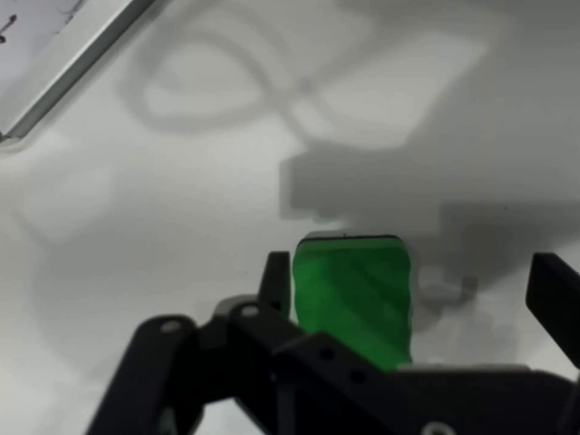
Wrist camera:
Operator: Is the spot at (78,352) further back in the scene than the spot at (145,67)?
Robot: Yes
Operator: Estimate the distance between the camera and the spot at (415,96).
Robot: 197 mm
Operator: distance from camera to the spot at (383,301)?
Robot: 201 mm
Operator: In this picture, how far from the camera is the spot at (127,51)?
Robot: 204 mm
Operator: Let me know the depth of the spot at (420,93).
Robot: 196 mm
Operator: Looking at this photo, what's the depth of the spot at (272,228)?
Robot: 220 mm
